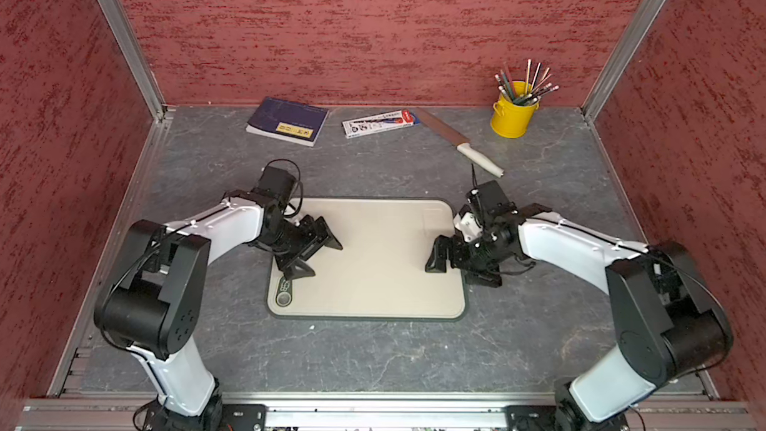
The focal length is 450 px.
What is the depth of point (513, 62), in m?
1.16
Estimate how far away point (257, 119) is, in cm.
119.5
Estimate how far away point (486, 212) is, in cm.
76.1
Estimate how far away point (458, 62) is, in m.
1.16
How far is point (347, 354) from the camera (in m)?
0.83
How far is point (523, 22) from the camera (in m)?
1.07
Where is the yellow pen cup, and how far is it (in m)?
(509, 118), 1.133 m
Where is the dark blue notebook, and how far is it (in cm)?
(298, 124), 118.3 cm
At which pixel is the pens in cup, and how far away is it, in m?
(534, 89), 1.112 m
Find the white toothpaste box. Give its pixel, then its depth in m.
(357, 127), 1.173 m
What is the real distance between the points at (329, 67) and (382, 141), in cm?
23.4
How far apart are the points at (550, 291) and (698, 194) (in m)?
0.34
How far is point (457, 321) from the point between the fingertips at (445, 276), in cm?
8.8
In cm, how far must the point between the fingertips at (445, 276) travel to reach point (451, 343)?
12.4
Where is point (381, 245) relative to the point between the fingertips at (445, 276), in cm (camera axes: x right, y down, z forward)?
-12.6, -5.0, 5.5
